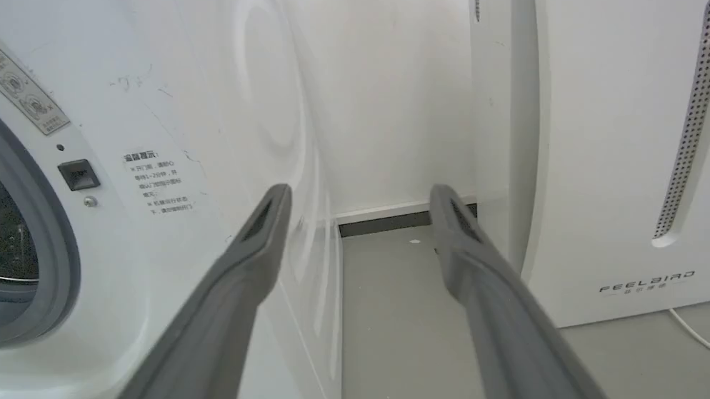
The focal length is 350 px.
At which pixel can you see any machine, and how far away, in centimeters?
(184, 64), 22.3cm

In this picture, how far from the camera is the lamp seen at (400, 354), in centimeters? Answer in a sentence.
There isn't a lamp in this view.

